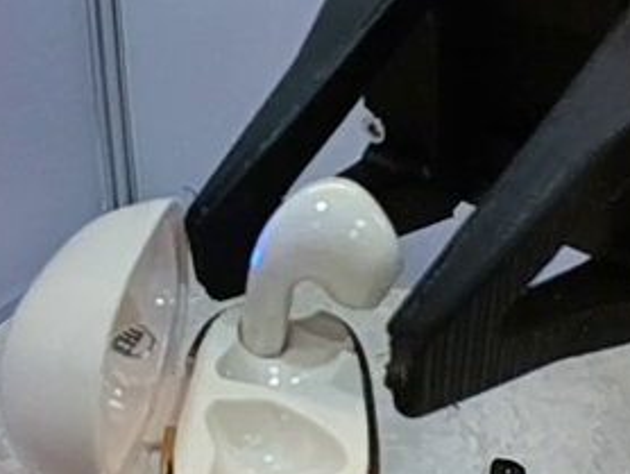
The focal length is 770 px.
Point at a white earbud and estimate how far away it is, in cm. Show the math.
Location: (331, 239)
Edges: (246, 294), (387, 222)
Span in pixels = √((387 − 246)² + (294 − 222)²) = 158 px
Real span ≈ 2.0 cm
Depth = focal length × real span / span in pixels = 770 × 2.0 / 158 = 9.7 cm
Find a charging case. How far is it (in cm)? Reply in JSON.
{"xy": [266, 443], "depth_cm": 7.9}
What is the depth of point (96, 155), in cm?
96.1
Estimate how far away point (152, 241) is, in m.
0.096
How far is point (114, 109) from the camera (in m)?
0.963
